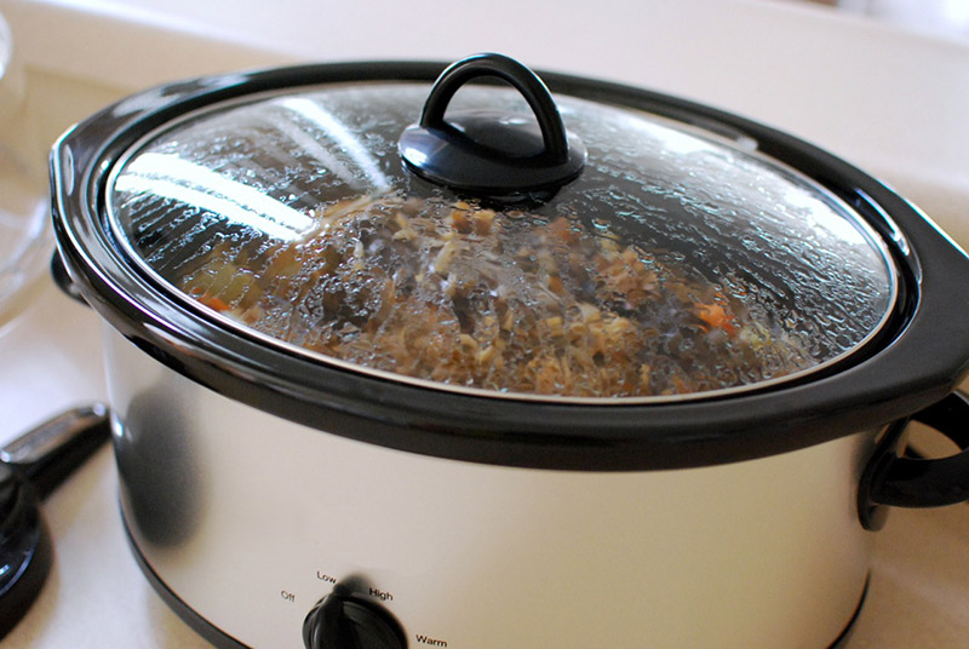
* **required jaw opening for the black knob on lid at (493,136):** 68 millimeters.
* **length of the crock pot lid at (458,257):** 295 millimeters.
